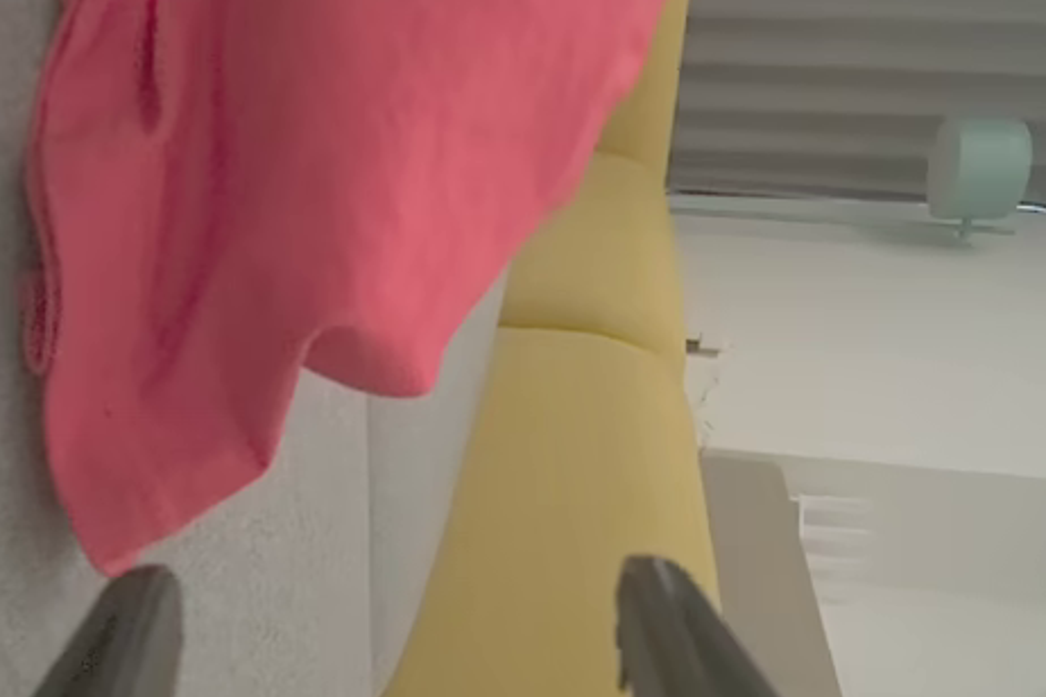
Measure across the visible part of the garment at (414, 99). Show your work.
Physical size ≈ 11.1 cm
Opposite edges: (37, 105), (624, 96)
Size in pixels = √((624 − 37)² + (105 − 96)²) = 587 px
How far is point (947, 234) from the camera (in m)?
3.386
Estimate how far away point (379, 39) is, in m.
0.172
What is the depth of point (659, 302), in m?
1.981
